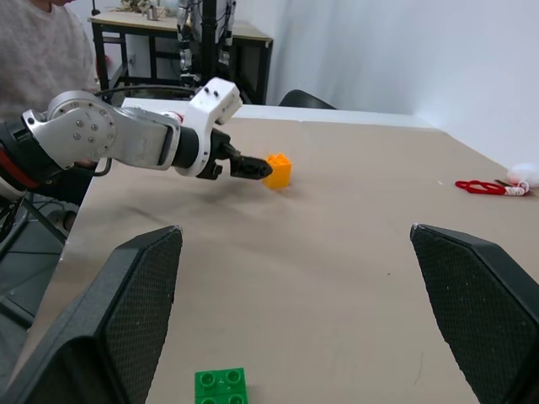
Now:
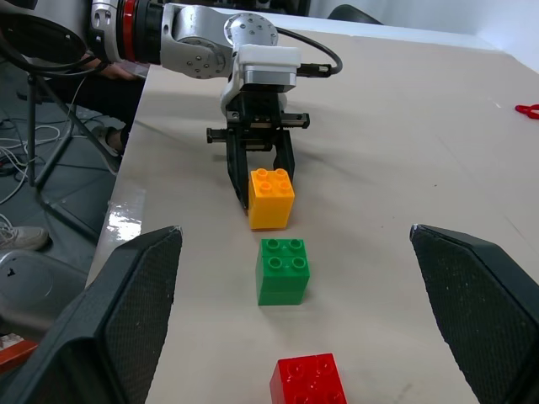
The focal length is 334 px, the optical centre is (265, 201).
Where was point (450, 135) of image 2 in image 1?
[398, 217]
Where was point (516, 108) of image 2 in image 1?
[456, 183]
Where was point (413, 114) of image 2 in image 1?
[361, 198]
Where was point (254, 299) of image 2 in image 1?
out of view
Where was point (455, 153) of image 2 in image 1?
[404, 237]
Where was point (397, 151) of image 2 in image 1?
[346, 239]
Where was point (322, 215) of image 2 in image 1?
[270, 325]
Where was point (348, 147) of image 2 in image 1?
[297, 240]
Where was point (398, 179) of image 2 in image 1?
[349, 272]
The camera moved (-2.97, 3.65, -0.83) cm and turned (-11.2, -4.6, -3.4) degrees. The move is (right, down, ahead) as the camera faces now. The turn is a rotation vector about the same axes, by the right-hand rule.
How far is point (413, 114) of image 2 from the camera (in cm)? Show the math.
Same point in image 1: (361, 198)
Lens distortion: small
Without the rotation = (361, 198) rotated by (11.2, 4.6, 3.4) degrees = (395, 138)
Disparity in y = 138 - 114 = 24 px
Pixels from centre = 138 - 201 = -63 px
Depth = (focal length × move down - pixels from centre × move ahead) / disparity = (334 × 3.65 - (-63) × (-0.83)) / 24 = (1219.1 - 52.29) / 24 = 1166.81 / 24 = 48.6 cm
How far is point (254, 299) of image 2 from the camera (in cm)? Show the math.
Same point in image 1: out of view, so can't triangulate
Depth by eye ≈ 23.6 cm
